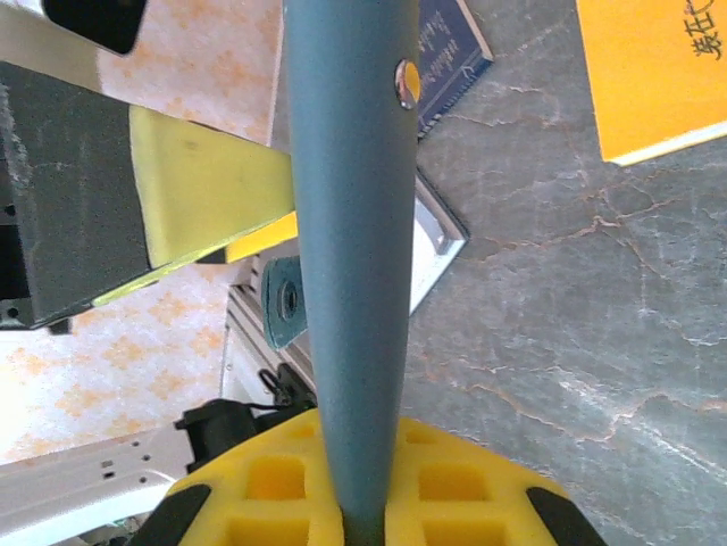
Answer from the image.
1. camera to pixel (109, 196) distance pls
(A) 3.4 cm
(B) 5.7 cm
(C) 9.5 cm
(C) 9.5 cm
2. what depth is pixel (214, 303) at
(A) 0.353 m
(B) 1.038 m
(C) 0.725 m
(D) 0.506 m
(C) 0.725 m
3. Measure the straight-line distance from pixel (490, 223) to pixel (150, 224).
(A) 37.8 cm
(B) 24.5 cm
(B) 24.5 cm
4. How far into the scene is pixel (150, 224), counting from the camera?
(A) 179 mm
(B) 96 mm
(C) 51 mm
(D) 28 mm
(B) 96 mm
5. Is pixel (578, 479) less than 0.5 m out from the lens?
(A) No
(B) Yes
(B) Yes
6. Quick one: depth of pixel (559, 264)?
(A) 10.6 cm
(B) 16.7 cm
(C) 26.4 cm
(C) 26.4 cm
